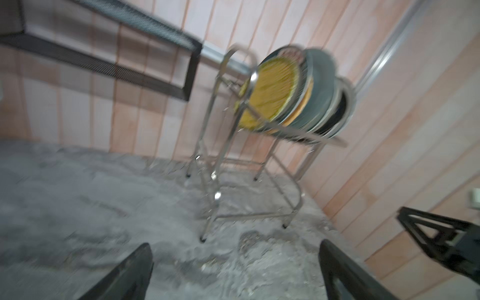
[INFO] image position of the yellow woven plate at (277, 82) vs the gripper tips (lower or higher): Higher
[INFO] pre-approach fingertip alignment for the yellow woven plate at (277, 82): Right: 3.8 in and up: 1.9 in
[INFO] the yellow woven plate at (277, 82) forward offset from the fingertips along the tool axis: 13.9 in
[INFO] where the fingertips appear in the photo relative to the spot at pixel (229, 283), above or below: Above
